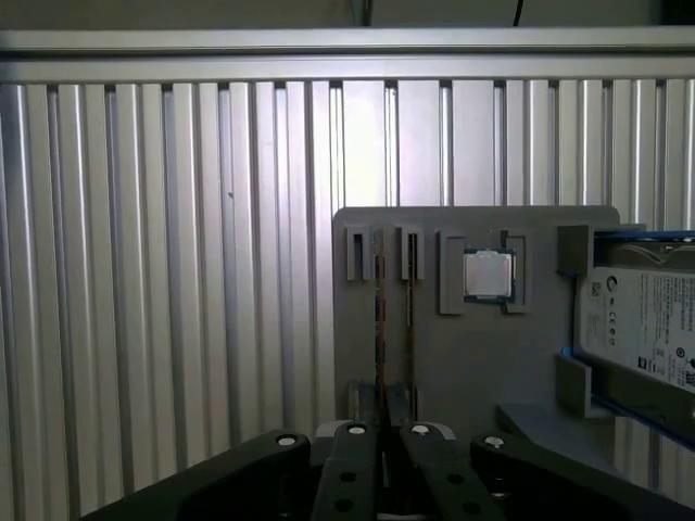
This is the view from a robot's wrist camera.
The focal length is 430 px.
Distance of the grey holder tray at (478, 359) from the lens?
A: 0.135 meters B: 0.307 meters C: 0.463 meters D: 0.204 meters
-> B
Depth to the square processor chip at (488, 275), please.
A: 0.295 meters B: 0.507 meters
-> A
Of the point at (5, 211) and the point at (535, 455), which sits deeper in the scene?
A: the point at (5, 211) B: the point at (535, 455)
-> A
